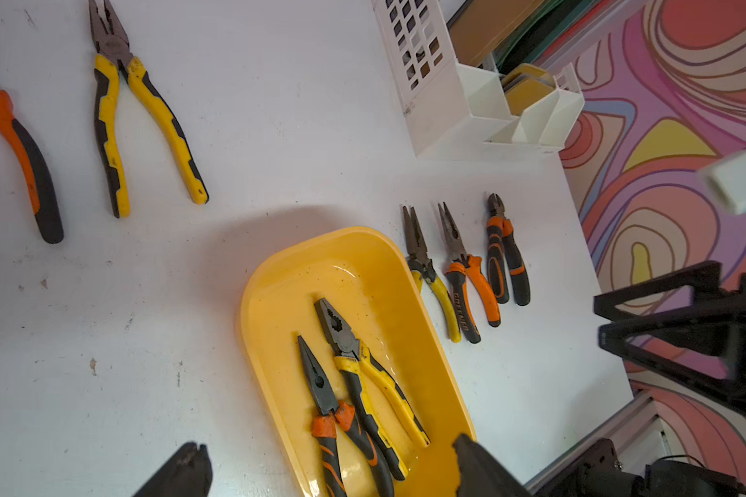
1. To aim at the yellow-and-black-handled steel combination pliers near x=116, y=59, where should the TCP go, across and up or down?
The move is 171 mm to the left and 115 mm up.
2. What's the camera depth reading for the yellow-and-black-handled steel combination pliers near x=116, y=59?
Its depth is about 266 mm.
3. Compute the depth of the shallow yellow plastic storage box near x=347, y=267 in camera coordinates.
Looks like 339 mm.
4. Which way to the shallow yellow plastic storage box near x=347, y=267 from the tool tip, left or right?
I'd say right.
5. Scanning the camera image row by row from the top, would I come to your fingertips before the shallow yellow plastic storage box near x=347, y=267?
No.
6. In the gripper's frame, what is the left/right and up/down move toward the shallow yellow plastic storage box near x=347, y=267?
To center the shallow yellow plastic storage box near x=347, y=267 on the tool axis, the gripper moves 22 mm to the right and 58 mm down.
